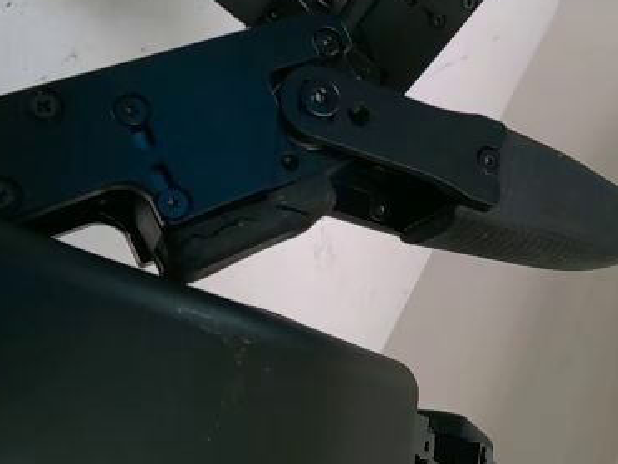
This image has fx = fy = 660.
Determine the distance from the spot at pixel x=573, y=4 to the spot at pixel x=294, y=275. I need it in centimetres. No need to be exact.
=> 105 centimetres
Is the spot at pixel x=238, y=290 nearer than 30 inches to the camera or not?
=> yep
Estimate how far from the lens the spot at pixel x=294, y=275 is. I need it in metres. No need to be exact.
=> 0.49 metres
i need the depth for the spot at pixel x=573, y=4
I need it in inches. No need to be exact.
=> 49 inches
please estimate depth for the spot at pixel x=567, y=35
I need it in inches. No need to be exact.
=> 48 inches
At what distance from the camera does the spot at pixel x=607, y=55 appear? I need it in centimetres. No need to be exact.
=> 115 centimetres
